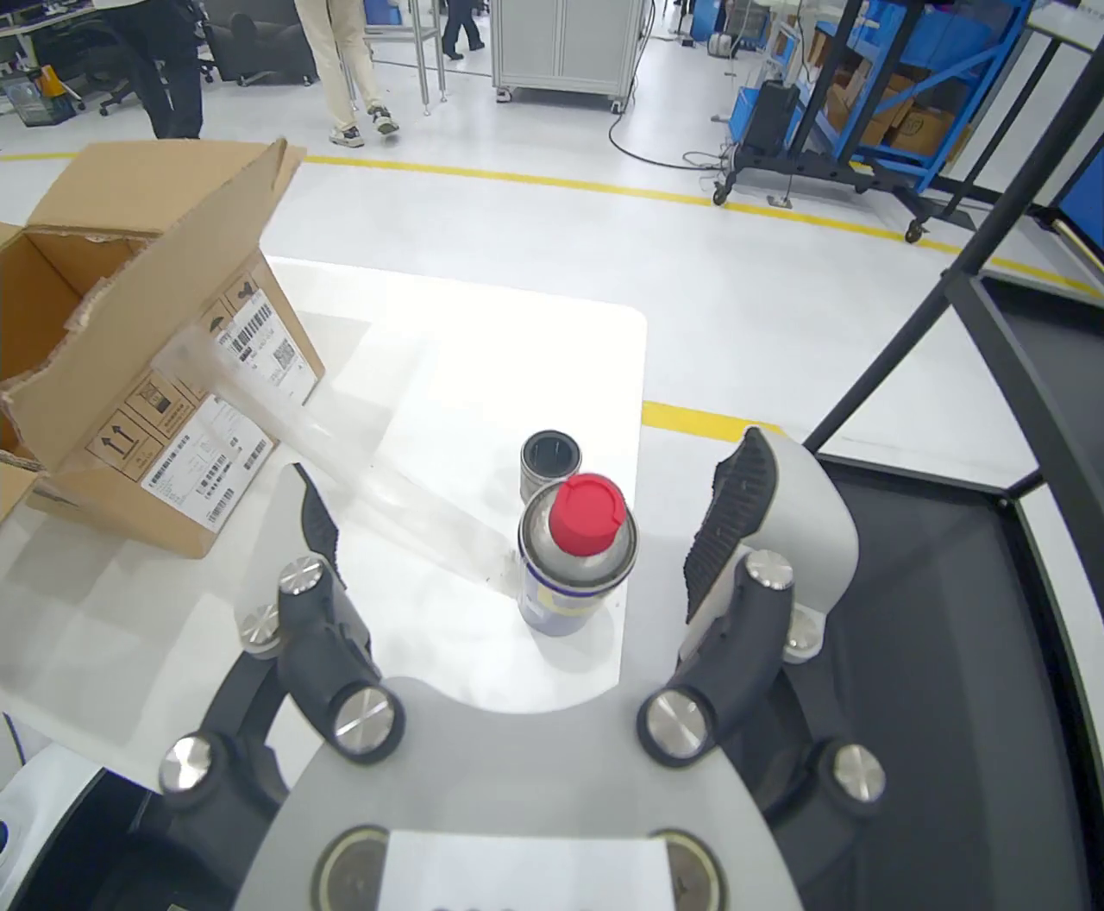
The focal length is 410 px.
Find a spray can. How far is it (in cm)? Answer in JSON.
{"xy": [577, 552], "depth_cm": 19.6}
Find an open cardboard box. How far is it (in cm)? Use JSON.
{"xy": [129, 345], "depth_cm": 23.9}
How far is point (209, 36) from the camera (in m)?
2.80
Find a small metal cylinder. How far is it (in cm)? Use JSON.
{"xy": [549, 457], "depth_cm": 35.7}
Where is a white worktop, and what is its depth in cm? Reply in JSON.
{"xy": [448, 362], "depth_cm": 49.3}
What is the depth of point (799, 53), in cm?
191.8
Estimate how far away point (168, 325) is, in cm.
26.8
